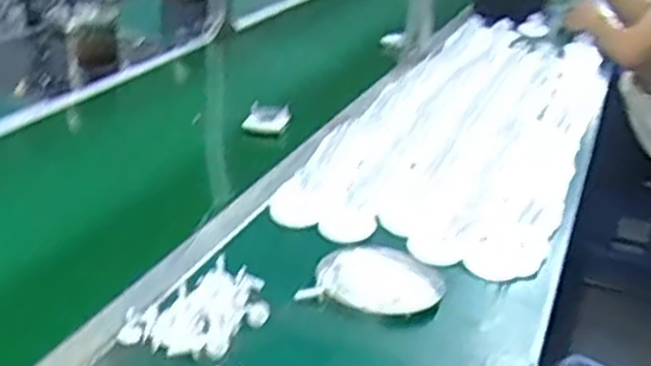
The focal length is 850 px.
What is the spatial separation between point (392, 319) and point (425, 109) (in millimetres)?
745

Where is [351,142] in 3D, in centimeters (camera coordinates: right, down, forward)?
(3.5, -5.8, 120.8)

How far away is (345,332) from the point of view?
0.799m

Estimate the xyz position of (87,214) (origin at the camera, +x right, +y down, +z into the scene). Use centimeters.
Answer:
(-52.8, 6.9, 184.8)

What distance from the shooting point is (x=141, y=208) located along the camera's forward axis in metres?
1.878

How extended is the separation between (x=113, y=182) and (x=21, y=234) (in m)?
0.243

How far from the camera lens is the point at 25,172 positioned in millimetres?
1769

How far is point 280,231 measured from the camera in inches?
38.70

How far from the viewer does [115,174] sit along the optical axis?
1.804 meters

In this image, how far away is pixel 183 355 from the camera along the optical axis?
725mm

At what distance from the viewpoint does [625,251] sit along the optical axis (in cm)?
249.4

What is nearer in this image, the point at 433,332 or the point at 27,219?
the point at 433,332

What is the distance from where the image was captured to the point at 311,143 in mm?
1315

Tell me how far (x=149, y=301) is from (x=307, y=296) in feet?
0.528

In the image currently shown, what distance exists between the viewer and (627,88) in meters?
2.119

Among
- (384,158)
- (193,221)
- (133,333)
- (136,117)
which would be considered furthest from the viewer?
(193,221)

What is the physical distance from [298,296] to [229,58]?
1.142 meters

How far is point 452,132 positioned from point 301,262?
715 mm

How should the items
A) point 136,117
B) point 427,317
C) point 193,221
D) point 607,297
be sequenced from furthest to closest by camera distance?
point 607,297, point 193,221, point 136,117, point 427,317

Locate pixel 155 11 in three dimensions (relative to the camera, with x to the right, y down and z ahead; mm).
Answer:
(-387, -390, 1915)

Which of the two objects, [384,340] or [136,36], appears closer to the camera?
[384,340]

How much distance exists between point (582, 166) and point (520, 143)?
320mm
